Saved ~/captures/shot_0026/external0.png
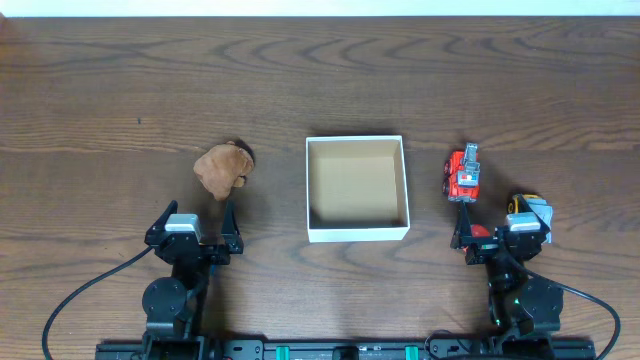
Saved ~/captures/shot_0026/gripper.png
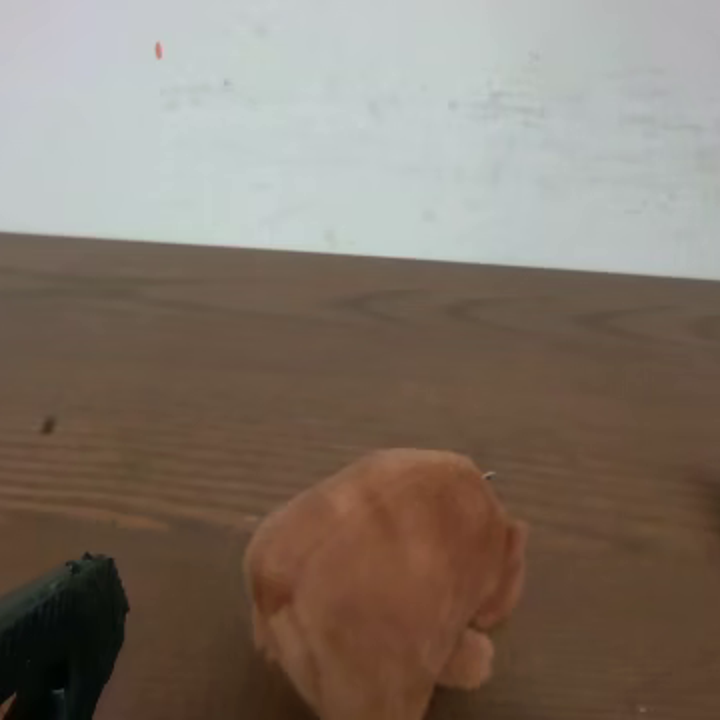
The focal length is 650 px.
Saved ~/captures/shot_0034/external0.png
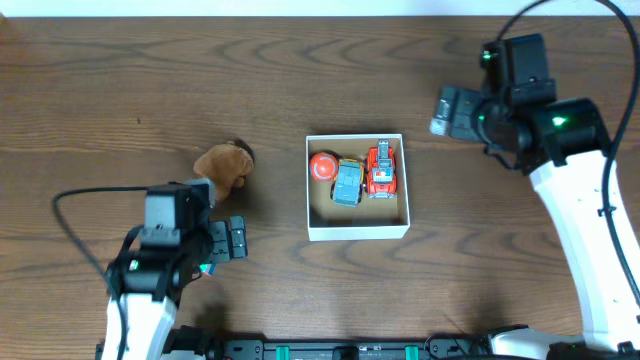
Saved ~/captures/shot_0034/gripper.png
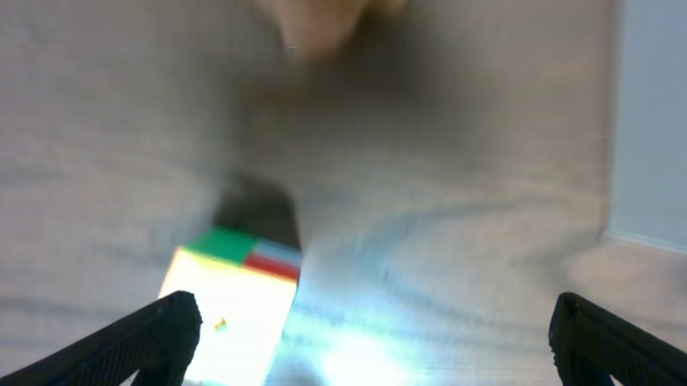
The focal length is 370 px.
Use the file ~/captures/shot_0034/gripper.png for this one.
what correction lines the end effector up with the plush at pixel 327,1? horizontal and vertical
That's 1.7 centimetres left and 7.1 centimetres up.
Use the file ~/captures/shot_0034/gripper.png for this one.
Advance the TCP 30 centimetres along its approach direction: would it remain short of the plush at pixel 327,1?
no
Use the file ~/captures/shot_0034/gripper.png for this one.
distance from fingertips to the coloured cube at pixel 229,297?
I'd put it at 8.0 centimetres.
